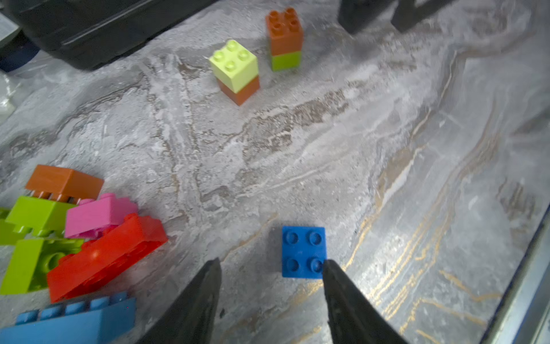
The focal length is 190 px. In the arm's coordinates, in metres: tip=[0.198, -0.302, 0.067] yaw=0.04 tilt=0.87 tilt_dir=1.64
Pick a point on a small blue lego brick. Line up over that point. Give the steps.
Small blue lego brick: pixel (304, 252)
Spot straight below the gripper: (274, 263)
Gap right in the image: about 0.021 m
Gap up in the image: about 0.008 m
Image right, in the arm's axes = (cos(yaw), sin(yaw)) = (cos(0.04), sin(0.04)) = (0.999, 0.040)
Image up, in the arm's axes = (-sin(yaw), cos(yaw)) = (-0.040, 0.999)
Move = gap right * image right + gap up * image up = 0.021 * (0.999, 0.040) + 0.008 * (-0.040, 0.999) = (0.021, 0.009) m
New position = tip + move = (0.198, -0.302) + (0.021, 0.009) = (0.219, -0.293) m
Length of the move = sqrt(0.021^2 + 0.009^2) = 0.023 m
Lined up already (within 0.02 m)? 0.023 >= 0.02, so no
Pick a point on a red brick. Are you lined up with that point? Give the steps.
Red brick: pixel (103, 256)
Spot straight below the gripper: (274, 263)
Gap right in the image: about -0.114 m
Gap up in the image: about 0.007 m
Image right, in the arm's axes = (cos(yaw), sin(yaw)) = (cos(0.04), sin(0.04)) = (0.999, 0.040)
Image up, in the arm's axes = (-sin(yaw), cos(yaw)) = (-0.040, 0.999)
Move = gap right * image right + gap up * image up = -0.114 * (0.999, 0.040) + 0.007 * (-0.040, 0.999) = (-0.114, 0.002) m
New position = tip + move = (0.198, -0.302) + (-0.114, 0.002) = (0.084, -0.300) m
Length of the move = sqrt((-0.114)^2 + 0.002^2) = 0.114 m
Lined up (within 0.02 m)? 0.114 >= 0.02, so no
